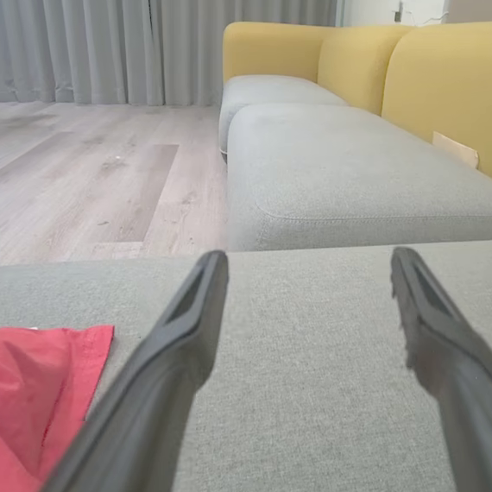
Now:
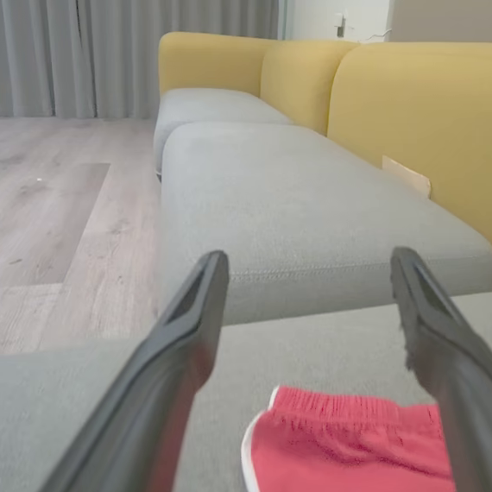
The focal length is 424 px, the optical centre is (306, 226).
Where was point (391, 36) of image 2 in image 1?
[448, 19]
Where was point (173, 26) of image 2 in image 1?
[237, 16]
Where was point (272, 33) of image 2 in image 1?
[330, 20]
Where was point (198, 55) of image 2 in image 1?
[260, 43]
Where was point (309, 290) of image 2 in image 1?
[358, 235]
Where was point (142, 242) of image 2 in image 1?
[209, 212]
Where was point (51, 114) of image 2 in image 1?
[124, 101]
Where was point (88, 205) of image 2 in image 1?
[161, 180]
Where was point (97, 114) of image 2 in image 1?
[166, 102]
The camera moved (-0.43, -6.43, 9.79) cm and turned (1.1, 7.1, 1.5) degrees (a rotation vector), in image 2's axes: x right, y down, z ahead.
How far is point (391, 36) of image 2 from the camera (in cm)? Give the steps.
Same point in image 1: (448, 19)
Lens distortion: small
Without the rotation = (448, 19) rotated by (-1.1, -7.1, -1.5) degrees = (386, 33)
Parallax in x = 386 - 391 = -5 px, too small to triangulate
Depth ≈ 179.4 cm
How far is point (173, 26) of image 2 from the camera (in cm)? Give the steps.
Same point in image 1: (237, 16)
Lens distortion: small
Without the rotation = (237, 16) rotated by (-1.1, -7.1, -1.5) degrees = (177, 23)
Parallax in x = 177 - 173 = 4 px, too small to triangulate
Depth ≈ 325.8 cm
